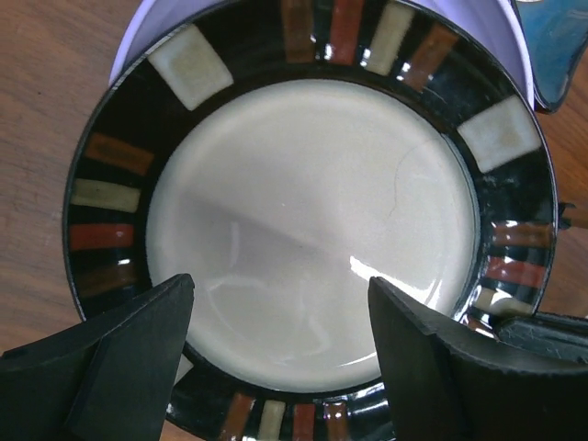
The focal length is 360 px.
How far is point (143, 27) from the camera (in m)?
0.140
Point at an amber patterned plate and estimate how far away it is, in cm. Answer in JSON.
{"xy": [387, 52], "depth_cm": 14.7}
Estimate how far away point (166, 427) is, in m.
0.228
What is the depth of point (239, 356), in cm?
18.4
